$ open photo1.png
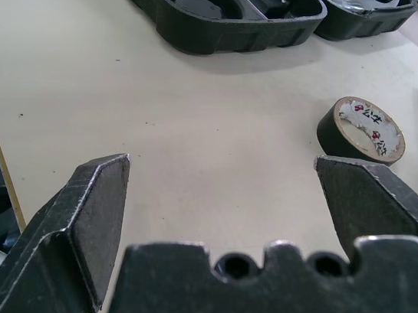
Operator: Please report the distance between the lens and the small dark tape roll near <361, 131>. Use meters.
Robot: Maybe 0.217 m.
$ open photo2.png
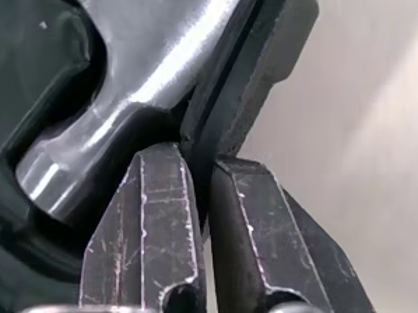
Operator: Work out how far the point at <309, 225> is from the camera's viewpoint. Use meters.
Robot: It's 0.073 m away.
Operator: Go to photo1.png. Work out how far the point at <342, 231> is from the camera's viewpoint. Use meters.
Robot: It's about 0.088 m away.
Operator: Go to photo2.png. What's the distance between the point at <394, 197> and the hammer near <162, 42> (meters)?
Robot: About 0.080 m.
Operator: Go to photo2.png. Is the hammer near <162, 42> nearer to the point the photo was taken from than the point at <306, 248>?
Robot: No.
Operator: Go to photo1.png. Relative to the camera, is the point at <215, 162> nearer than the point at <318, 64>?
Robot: Yes.
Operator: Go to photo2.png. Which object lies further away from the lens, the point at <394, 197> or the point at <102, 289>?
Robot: It would be the point at <394, 197>.
